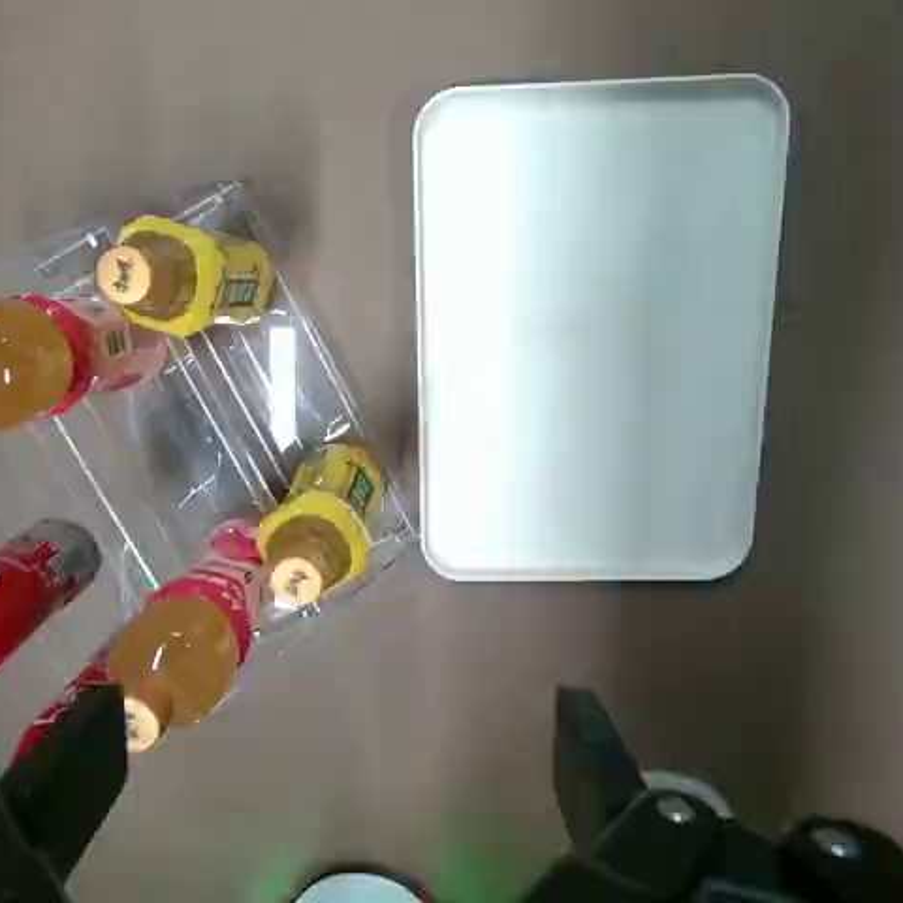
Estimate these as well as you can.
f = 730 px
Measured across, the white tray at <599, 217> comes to 26.5 cm.
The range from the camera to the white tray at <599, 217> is 54.0 cm.
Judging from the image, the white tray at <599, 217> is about 37.9 cm long.
